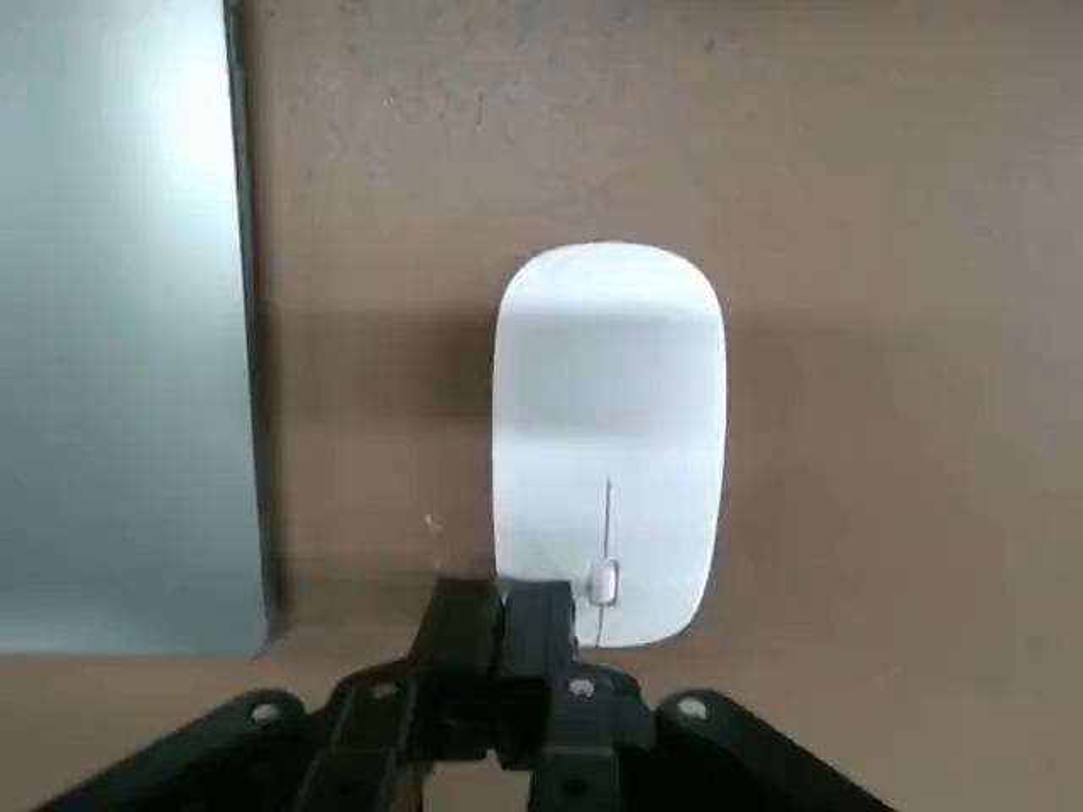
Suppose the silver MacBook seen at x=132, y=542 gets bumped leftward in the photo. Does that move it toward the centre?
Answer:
no
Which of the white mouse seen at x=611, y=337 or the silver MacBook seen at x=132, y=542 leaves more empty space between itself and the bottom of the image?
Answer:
the white mouse
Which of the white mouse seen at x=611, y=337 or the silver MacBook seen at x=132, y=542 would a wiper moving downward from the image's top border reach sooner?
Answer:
the white mouse
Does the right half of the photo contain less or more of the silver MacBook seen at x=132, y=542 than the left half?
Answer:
less
